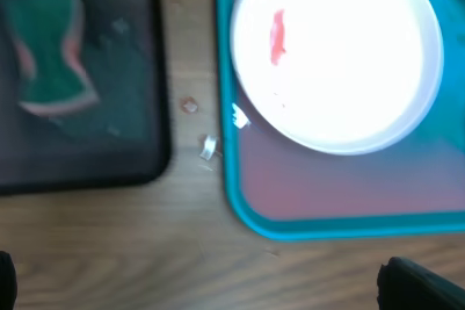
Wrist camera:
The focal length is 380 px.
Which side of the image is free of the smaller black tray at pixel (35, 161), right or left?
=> Right.
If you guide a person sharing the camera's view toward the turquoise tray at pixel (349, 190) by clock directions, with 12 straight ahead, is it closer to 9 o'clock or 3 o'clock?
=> 3 o'clock.
